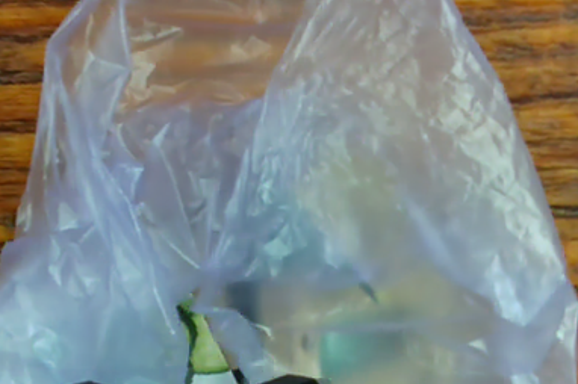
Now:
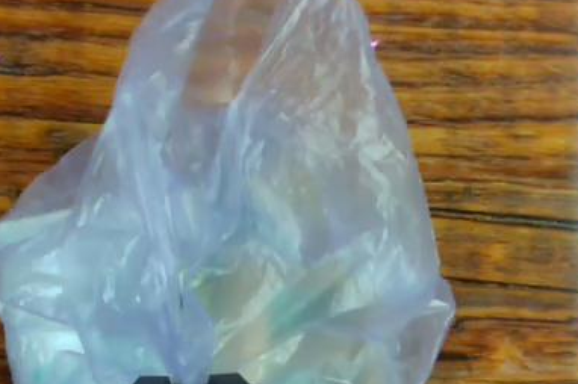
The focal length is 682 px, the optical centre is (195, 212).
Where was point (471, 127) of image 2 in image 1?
[533, 107]
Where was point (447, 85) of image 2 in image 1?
[502, 60]
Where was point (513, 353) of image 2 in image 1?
out of view
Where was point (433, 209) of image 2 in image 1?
hidden
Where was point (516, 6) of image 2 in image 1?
out of view
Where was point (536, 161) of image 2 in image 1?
out of view
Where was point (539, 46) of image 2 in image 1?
out of view
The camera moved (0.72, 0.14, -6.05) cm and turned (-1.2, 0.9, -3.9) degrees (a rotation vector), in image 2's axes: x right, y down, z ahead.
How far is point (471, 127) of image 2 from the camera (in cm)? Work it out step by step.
In image 1: (533, 107)
Lens distortion: small
With the camera's turn undone = (533, 107) rotated by (1.2, -0.9, 3.9) degrees = (528, 116)
Disparity in x = 528 - 471 = 57 px
Pixels from centre = 528 - 195 = 333 px
Depth = (focal length * move right - pixels from centre * move ahead) / disparity = (682 * 0.72 - 333 * (-6.05)) / 57 = (491.04 - (-2014.65)) / 57 = 2505.69 / 57 = 44.0 cm
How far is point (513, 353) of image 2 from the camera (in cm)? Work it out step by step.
In image 1: out of view, so can't triangulate
Estimated depth: about 45.1 cm
